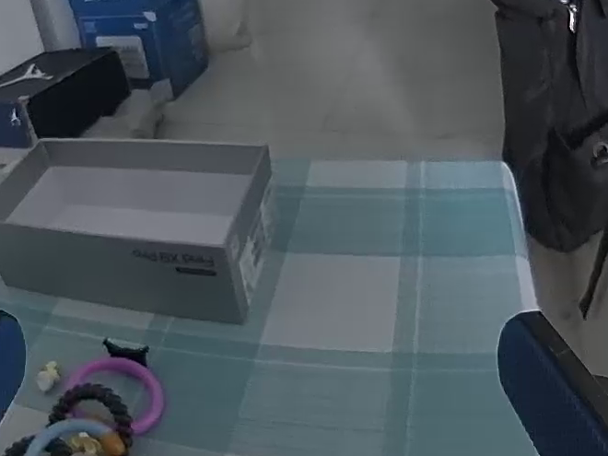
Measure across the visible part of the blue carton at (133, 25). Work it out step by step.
True span ≈ 39.7 cm
Edge pixels: (73, 10), (205, 44)
Span in pixels = sqrt((205 - 73)^2 + (44 - 10)^2) = 136 px
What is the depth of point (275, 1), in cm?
220.7
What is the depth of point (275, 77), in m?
1.607
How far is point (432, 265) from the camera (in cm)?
33.8
